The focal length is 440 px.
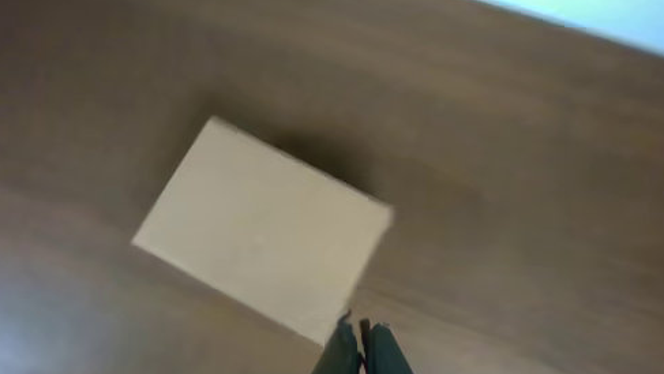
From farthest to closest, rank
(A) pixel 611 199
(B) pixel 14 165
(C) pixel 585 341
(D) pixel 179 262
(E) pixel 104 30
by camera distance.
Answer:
1. (E) pixel 104 30
2. (B) pixel 14 165
3. (A) pixel 611 199
4. (C) pixel 585 341
5. (D) pixel 179 262

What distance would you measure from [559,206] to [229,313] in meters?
0.402

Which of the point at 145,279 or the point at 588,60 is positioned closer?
the point at 145,279

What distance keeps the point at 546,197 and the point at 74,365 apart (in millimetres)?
561

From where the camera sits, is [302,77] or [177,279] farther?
[302,77]

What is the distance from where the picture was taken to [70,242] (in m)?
0.525

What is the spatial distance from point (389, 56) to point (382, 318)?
0.326m

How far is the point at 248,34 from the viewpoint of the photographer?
586mm

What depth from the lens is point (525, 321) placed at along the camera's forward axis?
0.480 metres

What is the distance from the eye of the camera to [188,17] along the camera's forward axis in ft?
1.956

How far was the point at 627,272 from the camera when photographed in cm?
48.8

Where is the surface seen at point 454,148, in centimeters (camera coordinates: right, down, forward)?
(15.2, -4.8, 53.5)

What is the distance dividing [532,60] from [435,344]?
1.245 ft

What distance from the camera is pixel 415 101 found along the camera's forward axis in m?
0.553

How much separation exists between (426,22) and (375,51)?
81 millimetres

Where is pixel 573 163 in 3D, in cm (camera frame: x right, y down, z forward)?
(29.8, -2.9, 52.4)

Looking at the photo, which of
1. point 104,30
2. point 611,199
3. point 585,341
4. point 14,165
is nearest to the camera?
point 585,341

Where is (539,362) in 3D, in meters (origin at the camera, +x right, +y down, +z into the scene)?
(0.227, 0.192, 0.468)

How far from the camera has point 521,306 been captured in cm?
48.4

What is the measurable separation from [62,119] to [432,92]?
0.461m

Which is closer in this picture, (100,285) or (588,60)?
(100,285)

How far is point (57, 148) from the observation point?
1.822 feet

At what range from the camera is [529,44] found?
0.567 m
